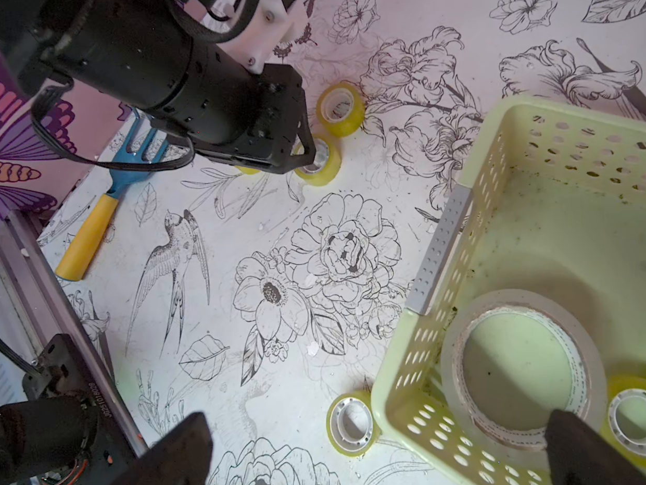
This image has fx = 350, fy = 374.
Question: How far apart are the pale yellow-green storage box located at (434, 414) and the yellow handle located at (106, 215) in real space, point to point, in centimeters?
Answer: Close to 42.8 centimeters.

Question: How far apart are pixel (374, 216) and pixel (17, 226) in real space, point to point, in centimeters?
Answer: Close to 52.4 centimeters.

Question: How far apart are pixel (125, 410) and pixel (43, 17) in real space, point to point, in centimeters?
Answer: Close to 36.5 centimeters.

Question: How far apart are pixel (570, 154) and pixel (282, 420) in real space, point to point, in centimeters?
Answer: Close to 30.6 centimeters.

